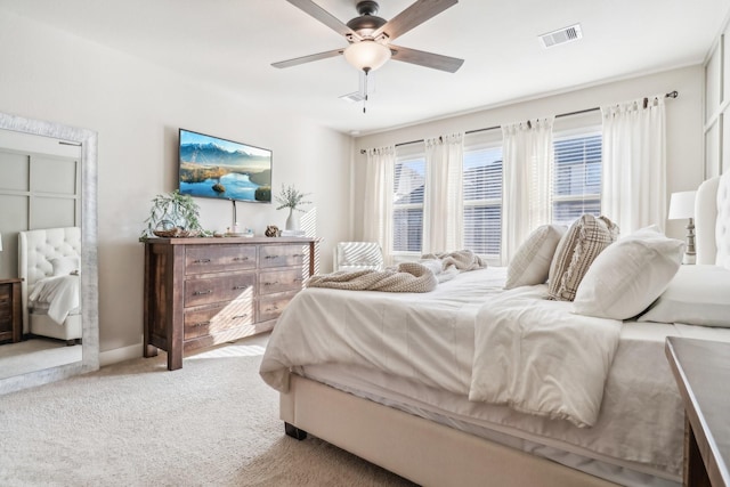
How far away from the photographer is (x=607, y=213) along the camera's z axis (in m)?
3.62

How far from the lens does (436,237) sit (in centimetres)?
475

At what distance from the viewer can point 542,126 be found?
3990 mm

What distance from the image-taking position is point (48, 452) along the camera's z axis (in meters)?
1.78

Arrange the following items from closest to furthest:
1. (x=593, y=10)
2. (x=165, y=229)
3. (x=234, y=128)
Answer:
(x=593, y=10)
(x=165, y=229)
(x=234, y=128)

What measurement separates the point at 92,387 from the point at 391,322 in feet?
7.78

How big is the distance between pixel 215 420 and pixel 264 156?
291 centimetres

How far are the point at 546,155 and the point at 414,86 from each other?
162 cm

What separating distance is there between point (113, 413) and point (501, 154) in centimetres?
433

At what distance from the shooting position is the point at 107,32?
2758mm

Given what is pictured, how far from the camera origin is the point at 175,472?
1.62 metres

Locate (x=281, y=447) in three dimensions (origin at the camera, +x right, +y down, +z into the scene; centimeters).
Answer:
(-42, 101, 182)

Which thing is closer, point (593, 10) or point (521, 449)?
point (521, 449)

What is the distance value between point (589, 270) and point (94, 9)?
10.9 ft

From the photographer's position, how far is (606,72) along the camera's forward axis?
11.2ft

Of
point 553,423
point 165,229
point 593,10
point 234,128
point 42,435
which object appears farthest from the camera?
point 234,128

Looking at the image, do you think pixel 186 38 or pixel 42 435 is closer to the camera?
pixel 42 435

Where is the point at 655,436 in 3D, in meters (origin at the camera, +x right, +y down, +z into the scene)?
(0.78, 0.51, 0.98)

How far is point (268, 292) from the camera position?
12.2 ft

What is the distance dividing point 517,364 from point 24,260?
320 cm

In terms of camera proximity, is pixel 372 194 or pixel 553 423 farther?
pixel 372 194

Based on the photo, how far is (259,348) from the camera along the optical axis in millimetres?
3480

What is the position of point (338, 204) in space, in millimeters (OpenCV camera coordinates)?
(-393, -568, 5387)
